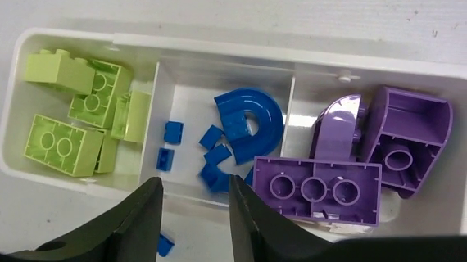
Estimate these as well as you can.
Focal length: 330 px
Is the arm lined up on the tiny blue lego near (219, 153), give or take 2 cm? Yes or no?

No

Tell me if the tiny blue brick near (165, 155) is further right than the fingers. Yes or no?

No

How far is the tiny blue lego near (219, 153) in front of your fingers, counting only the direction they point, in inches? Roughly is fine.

2

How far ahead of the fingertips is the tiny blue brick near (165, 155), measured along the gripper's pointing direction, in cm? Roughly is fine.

6

